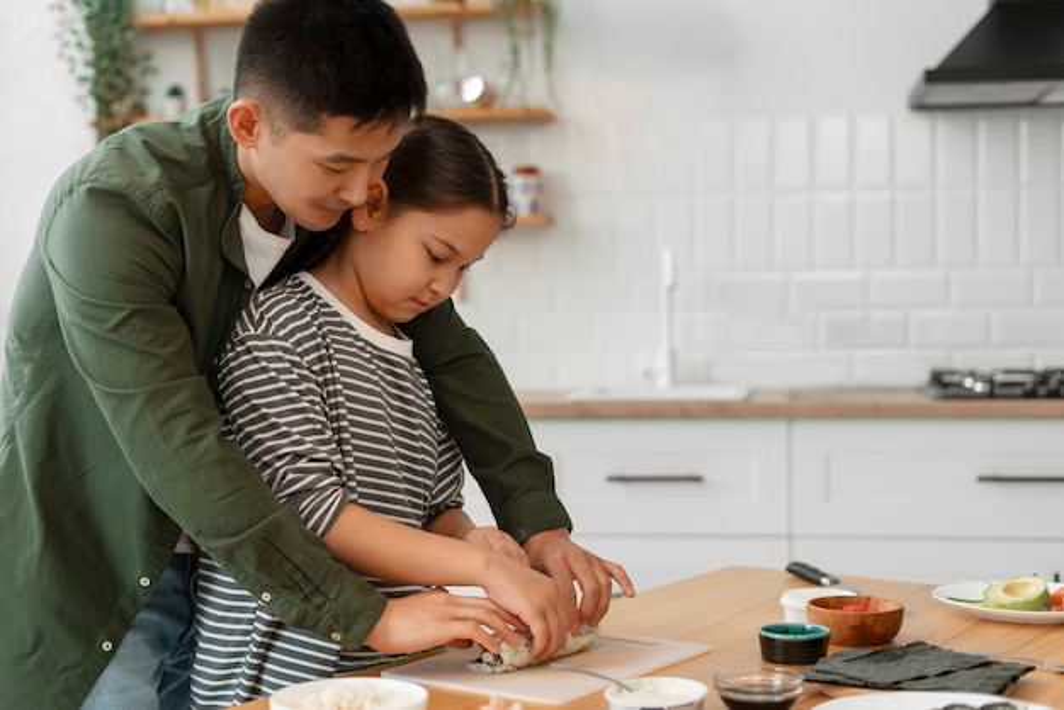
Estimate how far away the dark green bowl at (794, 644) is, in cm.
155.9
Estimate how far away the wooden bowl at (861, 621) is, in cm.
163.8
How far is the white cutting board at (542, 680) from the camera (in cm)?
155.0
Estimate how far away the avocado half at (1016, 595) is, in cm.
178.7
